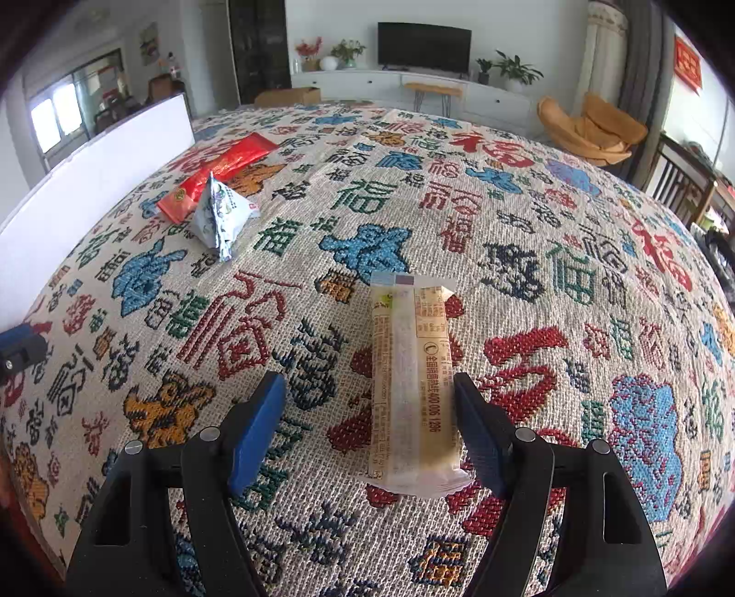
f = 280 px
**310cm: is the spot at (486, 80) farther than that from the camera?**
No

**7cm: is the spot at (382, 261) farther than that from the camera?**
Yes

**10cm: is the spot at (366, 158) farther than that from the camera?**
Yes

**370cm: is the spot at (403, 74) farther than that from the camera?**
No

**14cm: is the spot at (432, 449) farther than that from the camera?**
No

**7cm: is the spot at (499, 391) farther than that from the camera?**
Yes

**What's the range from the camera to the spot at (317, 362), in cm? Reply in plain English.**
The spot at (317, 362) is at a depth of 12.8cm.

